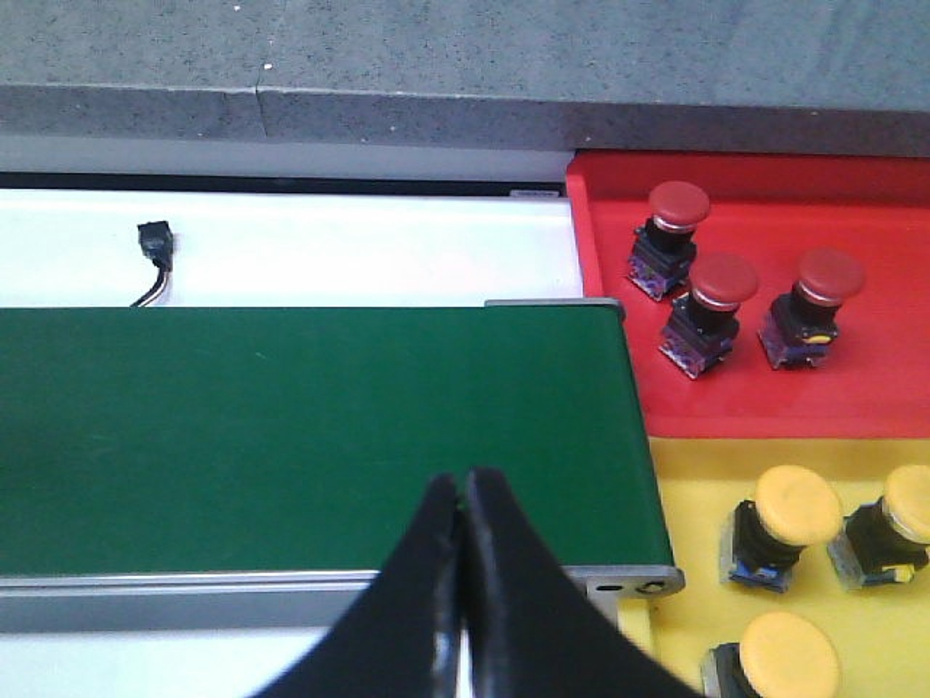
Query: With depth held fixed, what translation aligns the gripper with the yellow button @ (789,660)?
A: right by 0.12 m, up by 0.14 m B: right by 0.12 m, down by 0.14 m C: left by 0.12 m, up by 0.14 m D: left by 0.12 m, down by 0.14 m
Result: B
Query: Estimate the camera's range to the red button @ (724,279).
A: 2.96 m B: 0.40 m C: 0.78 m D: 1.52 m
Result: B
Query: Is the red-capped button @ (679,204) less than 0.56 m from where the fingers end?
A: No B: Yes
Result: B
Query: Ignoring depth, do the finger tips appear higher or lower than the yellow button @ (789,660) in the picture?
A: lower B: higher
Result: B
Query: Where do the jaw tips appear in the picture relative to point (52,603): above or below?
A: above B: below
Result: A
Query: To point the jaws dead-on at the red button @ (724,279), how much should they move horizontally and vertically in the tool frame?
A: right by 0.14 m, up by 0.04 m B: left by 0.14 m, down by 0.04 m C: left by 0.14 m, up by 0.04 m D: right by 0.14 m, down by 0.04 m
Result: D
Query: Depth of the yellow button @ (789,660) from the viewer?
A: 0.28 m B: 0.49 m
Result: A
